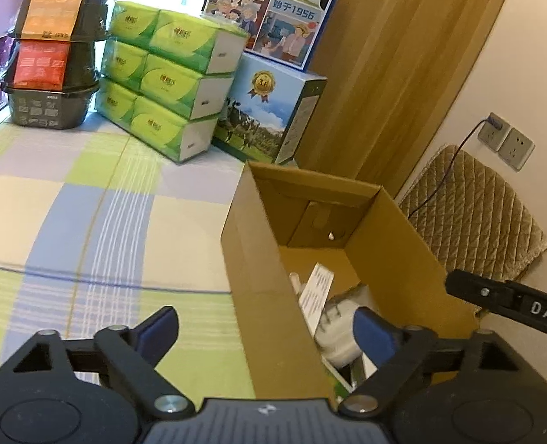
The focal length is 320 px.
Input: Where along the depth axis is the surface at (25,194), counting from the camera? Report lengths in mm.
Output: Around 363 mm
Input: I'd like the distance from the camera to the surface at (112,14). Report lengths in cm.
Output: Around 47.4 cm
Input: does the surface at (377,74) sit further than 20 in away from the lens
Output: Yes
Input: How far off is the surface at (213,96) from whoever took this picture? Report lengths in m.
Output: Around 0.516 m
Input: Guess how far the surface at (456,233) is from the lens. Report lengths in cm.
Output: Around 73.5 cm
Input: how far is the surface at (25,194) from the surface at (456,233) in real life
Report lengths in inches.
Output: Around 35.5 in
